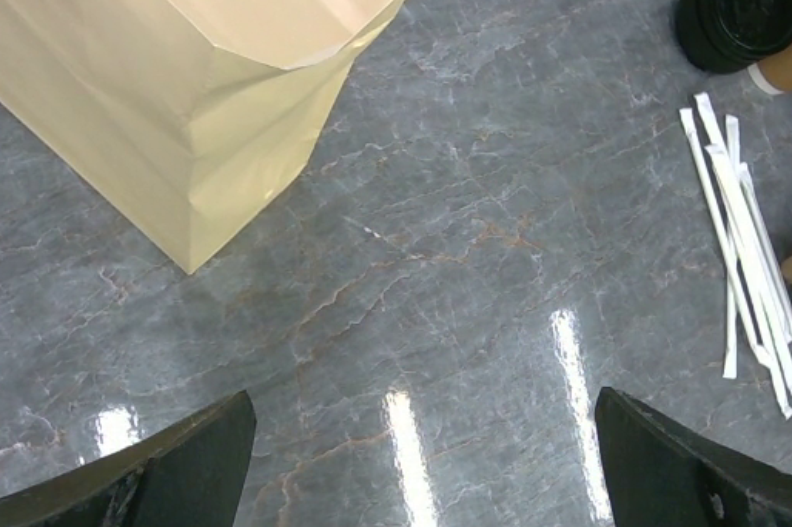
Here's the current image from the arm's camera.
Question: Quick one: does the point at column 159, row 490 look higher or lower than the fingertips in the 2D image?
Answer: Lower

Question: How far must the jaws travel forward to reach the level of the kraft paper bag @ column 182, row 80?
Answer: 0.053 m

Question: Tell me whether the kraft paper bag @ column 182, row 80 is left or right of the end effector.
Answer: Left

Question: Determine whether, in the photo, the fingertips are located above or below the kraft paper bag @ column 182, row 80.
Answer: Below

